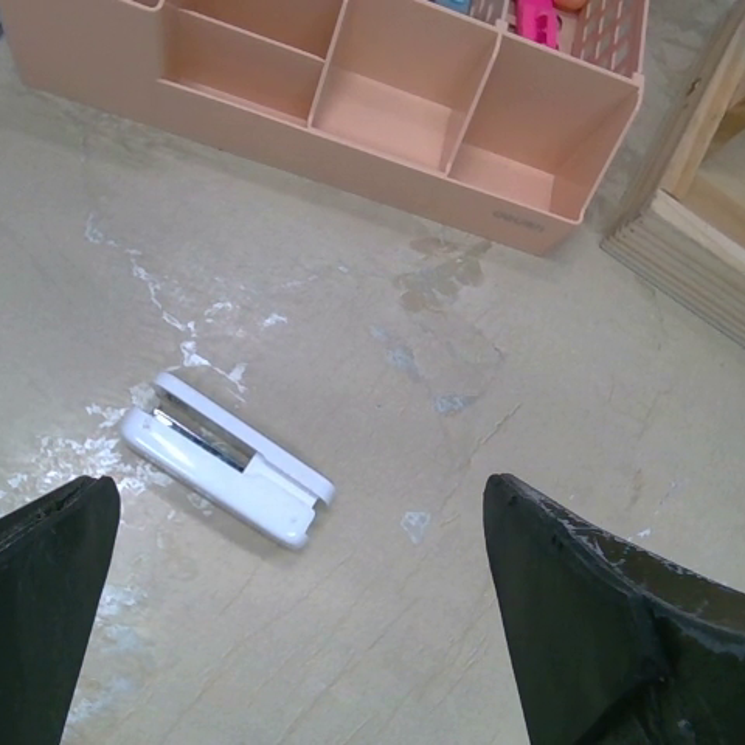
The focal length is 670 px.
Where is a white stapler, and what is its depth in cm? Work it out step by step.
Pixel: (188, 435)
Edges: (151, 411), (312, 519)
Apparent size = sqrt((312 - 151)**2 + (519 - 411)**2) = 194 px
True size ~ 9.1 cm
Depth = focal length * true size / apparent size = 670 * 9.1 / 194 = 31.4 cm
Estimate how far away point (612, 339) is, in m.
0.410
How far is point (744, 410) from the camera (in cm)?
41.7
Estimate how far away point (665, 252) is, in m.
0.401
